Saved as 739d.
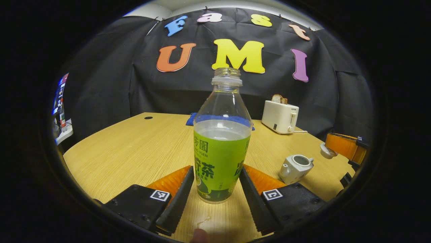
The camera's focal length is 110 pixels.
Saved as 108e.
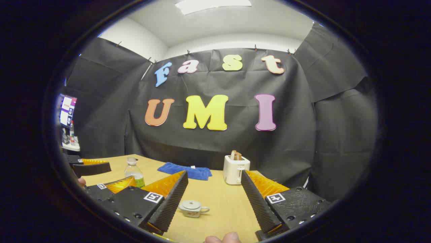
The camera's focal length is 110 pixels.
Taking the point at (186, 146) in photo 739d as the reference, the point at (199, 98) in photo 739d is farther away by 337 mm.
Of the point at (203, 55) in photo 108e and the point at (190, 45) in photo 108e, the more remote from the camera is the point at (190, 45) in photo 108e.
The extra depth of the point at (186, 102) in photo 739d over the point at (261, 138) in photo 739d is 267 mm.
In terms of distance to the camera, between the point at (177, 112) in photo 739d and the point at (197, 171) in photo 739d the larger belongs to the point at (177, 112) in photo 739d.
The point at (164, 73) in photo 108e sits 1050 mm from the camera.
